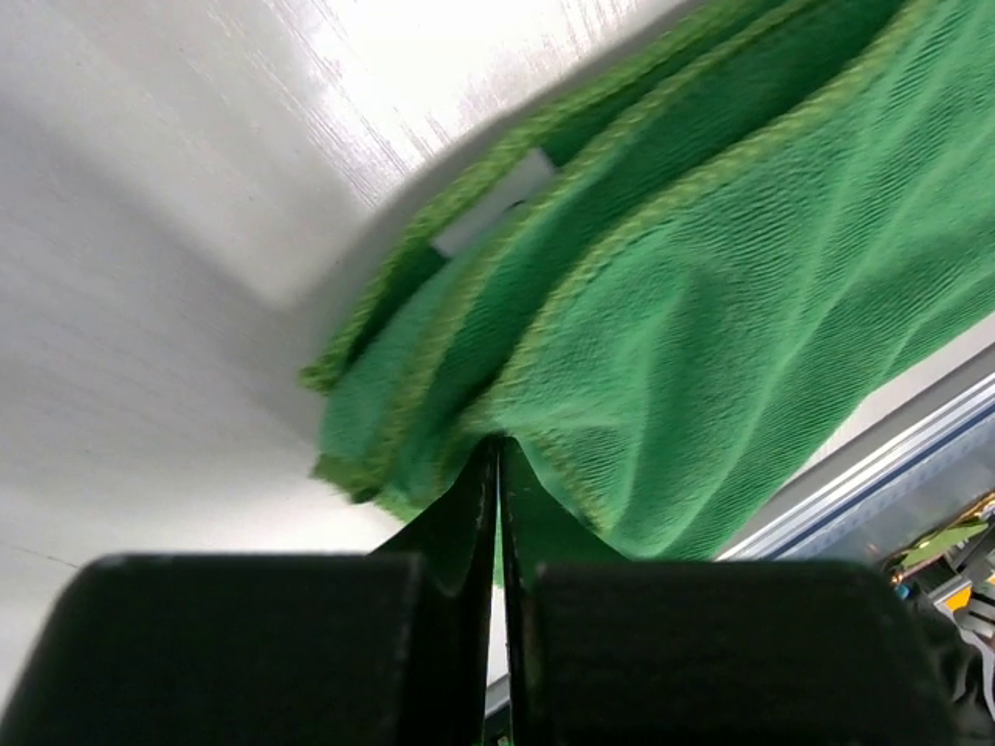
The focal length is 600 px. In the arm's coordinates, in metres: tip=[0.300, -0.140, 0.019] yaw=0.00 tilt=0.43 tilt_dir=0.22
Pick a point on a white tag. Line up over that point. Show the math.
White tag: pixel (493, 202)
Where the gripper would land: (481, 425)
Gap right in the image ~ 0.005 m
Gap up in the image ~ 0.059 m
Image right, in the arm's axes = (cos(yaw), sin(yaw)) = (cos(0.00), sin(0.00)) = (1.000, 0.000)
Image up, in the arm's axes = (-sin(yaw), cos(yaw)) = (0.000, 1.000)
Move = gap right * image right + gap up * image up = 0.005 * (1.000, 0.000) + 0.059 * (0.000, 1.000) = (0.005, 0.059) m
Target = tip + move = (0.300, -0.140) + (0.005, 0.059) = (0.305, -0.081) m
Length of the move = sqrt(0.005**2 + 0.059**2) = 0.059 m
Lined up before moving (within 0.02 m)? 0.059 >= 0.02, so no
